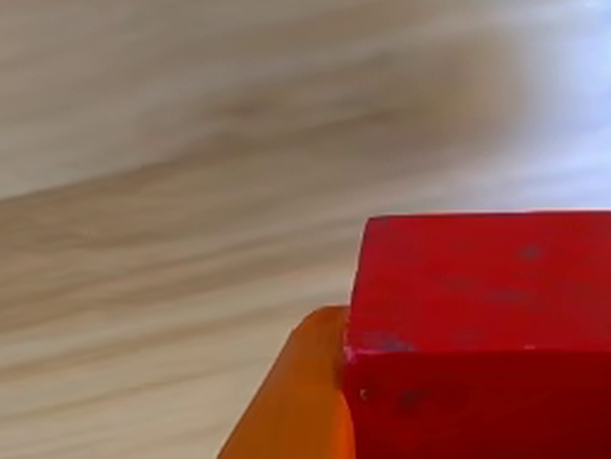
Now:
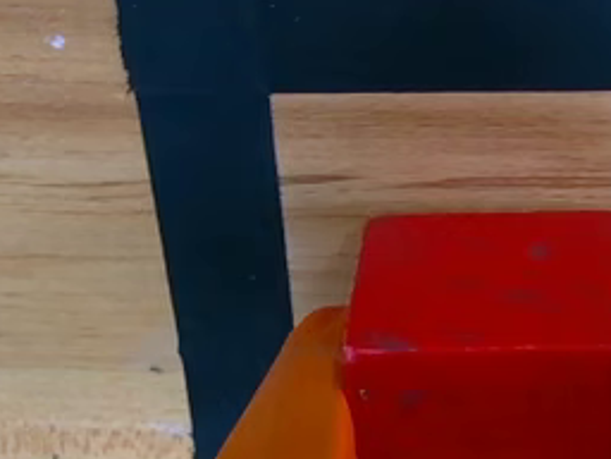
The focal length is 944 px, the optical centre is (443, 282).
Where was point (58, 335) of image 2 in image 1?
out of view
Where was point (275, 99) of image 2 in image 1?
out of view
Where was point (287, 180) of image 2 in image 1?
out of view
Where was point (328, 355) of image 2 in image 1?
on the gripper
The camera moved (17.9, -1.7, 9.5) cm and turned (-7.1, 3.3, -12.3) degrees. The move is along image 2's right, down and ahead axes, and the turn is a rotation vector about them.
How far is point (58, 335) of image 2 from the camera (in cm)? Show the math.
Same point in image 1: out of view, so can't triangulate
Depth by eye ≈ 15.8 cm
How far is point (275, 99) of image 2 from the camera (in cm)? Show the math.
Same point in image 1: out of view, so can't triangulate
Depth by eye ≈ 13.7 cm
